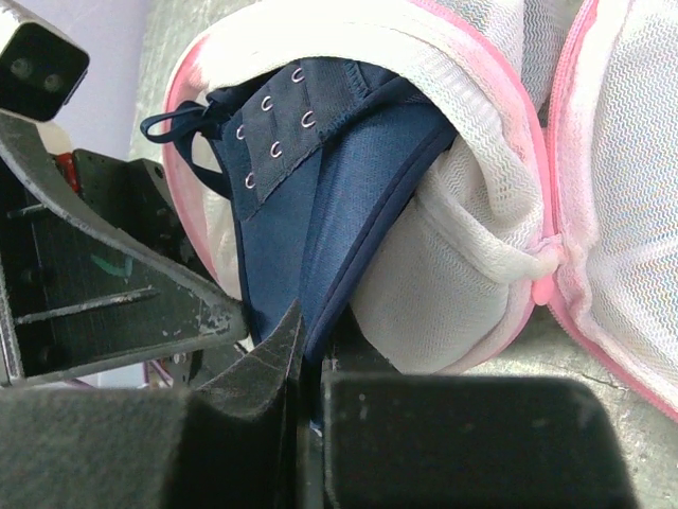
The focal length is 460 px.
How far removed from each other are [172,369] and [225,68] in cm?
38.0

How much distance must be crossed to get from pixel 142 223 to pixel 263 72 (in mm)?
130

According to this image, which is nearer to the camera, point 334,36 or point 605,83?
point 334,36

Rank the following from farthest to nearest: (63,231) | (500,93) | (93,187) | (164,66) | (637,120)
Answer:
1. (164,66)
2. (93,187)
3. (63,231)
4. (637,120)
5. (500,93)

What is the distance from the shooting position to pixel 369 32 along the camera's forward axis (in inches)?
4.76

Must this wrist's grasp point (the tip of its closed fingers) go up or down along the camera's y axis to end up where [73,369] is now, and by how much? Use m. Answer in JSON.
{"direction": "down", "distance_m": 0.023}

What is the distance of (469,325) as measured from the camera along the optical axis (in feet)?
0.449

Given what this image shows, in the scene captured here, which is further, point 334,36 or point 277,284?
point 277,284

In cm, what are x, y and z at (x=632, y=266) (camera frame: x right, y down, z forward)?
(9.5, 0.4, 14.7)

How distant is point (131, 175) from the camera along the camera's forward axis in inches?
10.01

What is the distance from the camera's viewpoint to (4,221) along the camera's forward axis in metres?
0.164

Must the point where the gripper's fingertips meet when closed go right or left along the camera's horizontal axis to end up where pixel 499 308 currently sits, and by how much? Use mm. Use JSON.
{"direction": "right", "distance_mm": 51}

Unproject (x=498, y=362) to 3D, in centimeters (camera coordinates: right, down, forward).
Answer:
(6.6, 4.5, 19.0)

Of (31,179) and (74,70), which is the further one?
(74,70)

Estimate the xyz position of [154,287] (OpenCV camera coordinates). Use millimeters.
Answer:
(-68, 12, 170)

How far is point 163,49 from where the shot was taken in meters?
0.574

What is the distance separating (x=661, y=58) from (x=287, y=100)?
121mm

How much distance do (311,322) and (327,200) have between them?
33 millimetres

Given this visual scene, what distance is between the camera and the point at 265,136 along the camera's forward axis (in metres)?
0.156

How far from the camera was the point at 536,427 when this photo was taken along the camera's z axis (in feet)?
0.103

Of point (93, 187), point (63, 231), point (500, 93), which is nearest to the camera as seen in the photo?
point (500, 93)

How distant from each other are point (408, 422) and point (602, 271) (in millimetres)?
148

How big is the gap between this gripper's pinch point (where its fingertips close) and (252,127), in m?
0.069

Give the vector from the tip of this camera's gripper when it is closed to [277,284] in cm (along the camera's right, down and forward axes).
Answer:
(-1.6, -0.8, 0.2)

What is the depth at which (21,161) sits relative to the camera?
0.531 feet

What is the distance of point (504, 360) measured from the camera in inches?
7.42

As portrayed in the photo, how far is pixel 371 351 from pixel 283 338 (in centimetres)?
2.1
